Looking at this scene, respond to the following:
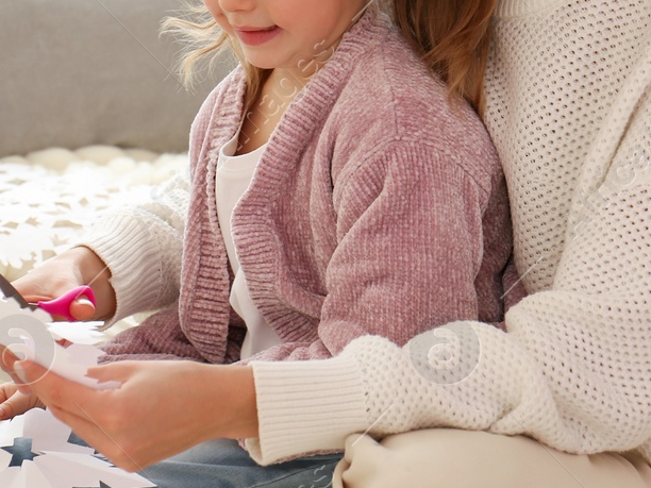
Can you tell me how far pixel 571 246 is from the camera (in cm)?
103

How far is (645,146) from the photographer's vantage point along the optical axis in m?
1.01

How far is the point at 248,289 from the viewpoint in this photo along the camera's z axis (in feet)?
3.77

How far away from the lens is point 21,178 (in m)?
1.64

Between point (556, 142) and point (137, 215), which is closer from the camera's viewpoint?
point (556, 142)

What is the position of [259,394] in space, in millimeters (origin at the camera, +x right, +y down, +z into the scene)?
(-48, 107, 972)

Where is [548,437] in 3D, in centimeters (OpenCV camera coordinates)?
(16, 14, 99)

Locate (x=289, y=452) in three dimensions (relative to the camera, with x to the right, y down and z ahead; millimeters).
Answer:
(-26, 147, 977)

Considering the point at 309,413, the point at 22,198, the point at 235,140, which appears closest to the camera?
the point at 309,413

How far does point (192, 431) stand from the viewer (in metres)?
0.96

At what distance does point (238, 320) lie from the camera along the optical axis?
1.24 m

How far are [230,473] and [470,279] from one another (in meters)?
0.26

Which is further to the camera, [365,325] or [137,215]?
[137,215]

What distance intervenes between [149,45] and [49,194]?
0.91 feet

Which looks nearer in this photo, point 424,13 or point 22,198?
point 424,13

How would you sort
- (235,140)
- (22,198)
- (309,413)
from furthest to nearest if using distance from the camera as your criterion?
(22,198)
(235,140)
(309,413)

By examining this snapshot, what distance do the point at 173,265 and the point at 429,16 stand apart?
35cm

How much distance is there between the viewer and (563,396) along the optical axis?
0.98 meters

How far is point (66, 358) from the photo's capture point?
969 millimetres

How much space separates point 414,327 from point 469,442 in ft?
0.32

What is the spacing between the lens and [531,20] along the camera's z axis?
110 centimetres

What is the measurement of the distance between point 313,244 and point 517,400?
22 cm

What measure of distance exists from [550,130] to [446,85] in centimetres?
9
